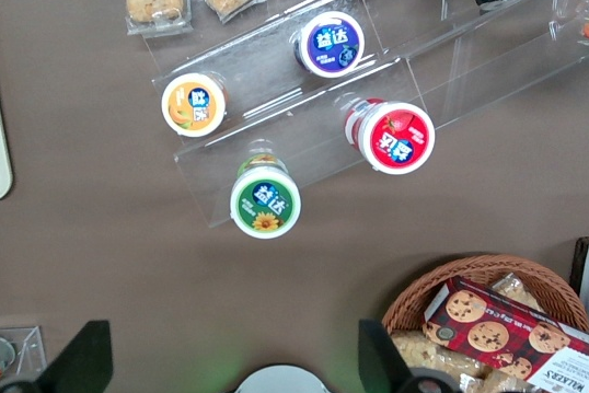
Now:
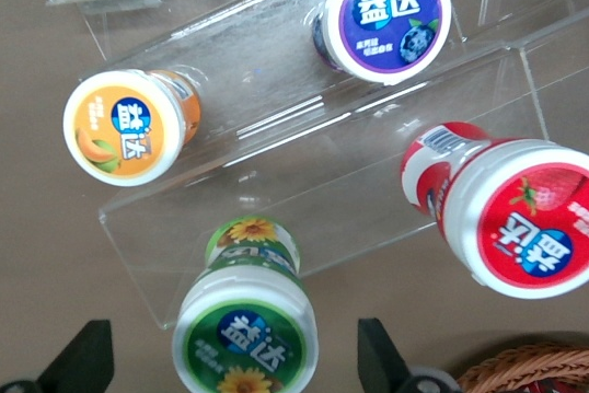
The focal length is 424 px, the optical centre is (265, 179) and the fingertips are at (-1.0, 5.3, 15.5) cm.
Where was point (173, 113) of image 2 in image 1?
[220, 96]
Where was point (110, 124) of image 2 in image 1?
[187, 102]
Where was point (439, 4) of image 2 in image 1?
[357, 37]
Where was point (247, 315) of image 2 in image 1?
[266, 185]
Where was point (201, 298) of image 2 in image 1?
[244, 178]
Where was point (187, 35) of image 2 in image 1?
[218, 52]
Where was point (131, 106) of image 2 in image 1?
[199, 92]
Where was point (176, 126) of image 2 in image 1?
[222, 103]
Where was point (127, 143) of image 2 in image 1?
[196, 112]
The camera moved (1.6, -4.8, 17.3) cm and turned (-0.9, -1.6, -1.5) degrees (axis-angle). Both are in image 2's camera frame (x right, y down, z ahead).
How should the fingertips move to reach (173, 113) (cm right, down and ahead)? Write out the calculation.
In image 1: (220, 96)
Lens distortion: small
Without the rotation = (220, 96) rotated by (0.9, 1.6, 1.5) degrees = (234, 88)
Parallax in x = 234 - 173 = 61 px
Pixels from centre = 234 - 265 = -31 px
Depth = (focal length * move right - pixels from centre * move ahead) / parallax = (424 * 1.6 - (-31) * 17.3) / 61 = (678.4 - (-536.3)) / 61 = 1214.7 / 61 = 19.9 cm
Right of the camera = (x - centre x) * depth / focal length = (173 - 265) * 19.9 / 424 = -4.3 cm
Down from the camera = (y - centre y) * depth / focal length = (113 - 179) * 19.9 / 424 = -3.1 cm
Offset = (right, down, depth) - fingertips = (-4.3, -3.1, 19.9) - (-1.0, 5.3, 15.5) = (-3.3, -8.4, 4.4) cm
Between the fingers? no
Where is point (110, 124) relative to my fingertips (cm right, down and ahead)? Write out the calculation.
In image 1: (187, 102)
Lens distortion: small
Without the rotation = (187, 102) rotated by (0.9, 1.6, 1.5) degrees = (201, 94)
Parallax in x = 201 - 110 = 91 px
Pixels from centre = 201 - 265 = -64 px
Depth = (focal length * move right - pixels from centre * move ahead) / parallax = (424 * 1.6 - (-64) * 17.3) / 91 = (678.4 - (-1107.2)) / 91 = 1785.6 / 91 = 19.6 cm
Right of the camera = (x - centre x) * depth / focal length = (110 - 265) * 19.6 / 424 = -7.2 cm
Down from the camera = (y - centre y) * depth / focal length = (124 - 179) * 19.6 / 424 = -2.5 cm
Offset = (right, down, depth) - fingertips = (-7.2, -2.5, 19.6) - (-1.0, 5.3, 15.5) = (-6.2, -7.8, 4.1) cm
Between the fingers? no
